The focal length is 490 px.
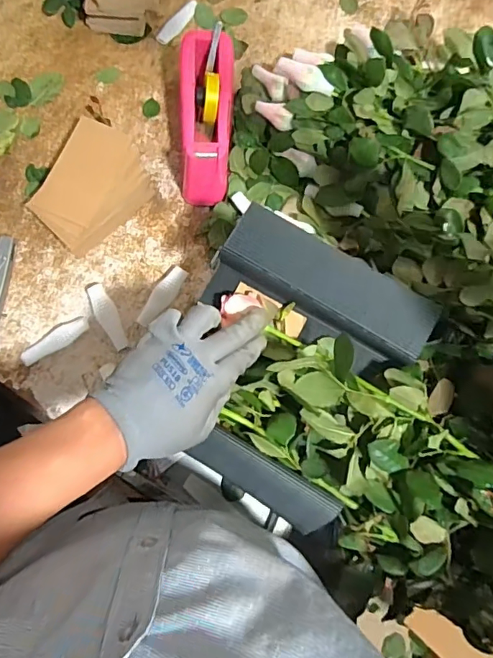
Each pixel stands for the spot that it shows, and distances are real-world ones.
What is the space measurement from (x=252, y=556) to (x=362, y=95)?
54.8 centimetres

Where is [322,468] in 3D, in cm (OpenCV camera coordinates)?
(6.6, 12.1, 45.5)

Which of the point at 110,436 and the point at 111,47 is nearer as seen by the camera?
the point at 110,436

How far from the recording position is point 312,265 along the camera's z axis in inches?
18.74

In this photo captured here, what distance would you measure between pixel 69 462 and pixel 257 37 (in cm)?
65.5

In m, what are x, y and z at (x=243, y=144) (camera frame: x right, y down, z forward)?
(-0.004, -0.256, 0.649)

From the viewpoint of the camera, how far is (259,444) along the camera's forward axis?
45.3 cm

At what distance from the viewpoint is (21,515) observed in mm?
344

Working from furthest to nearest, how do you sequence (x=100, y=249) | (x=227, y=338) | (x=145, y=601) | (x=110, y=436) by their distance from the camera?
1. (x=100, y=249)
2. (x=227, y=338)
3. (x=110, y=436)
4. (x=145, y=601)

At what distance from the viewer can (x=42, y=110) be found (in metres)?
0.65

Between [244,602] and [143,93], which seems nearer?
[244,602]

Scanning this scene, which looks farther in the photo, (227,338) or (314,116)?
(314,116)

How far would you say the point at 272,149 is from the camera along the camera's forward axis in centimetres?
65.4

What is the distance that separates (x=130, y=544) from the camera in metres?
0.36

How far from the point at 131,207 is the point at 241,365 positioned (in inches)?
12.52

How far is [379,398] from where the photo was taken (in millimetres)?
459

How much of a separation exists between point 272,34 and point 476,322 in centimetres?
51.2

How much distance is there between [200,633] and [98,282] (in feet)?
1.44

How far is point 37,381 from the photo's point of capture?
1.969 ft

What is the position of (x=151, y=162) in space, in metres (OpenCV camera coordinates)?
(-0.135, -0.236, 0.659)

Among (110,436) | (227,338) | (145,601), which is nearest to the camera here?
(145,601)

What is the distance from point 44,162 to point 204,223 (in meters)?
0.24

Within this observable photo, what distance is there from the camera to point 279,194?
0.66 m
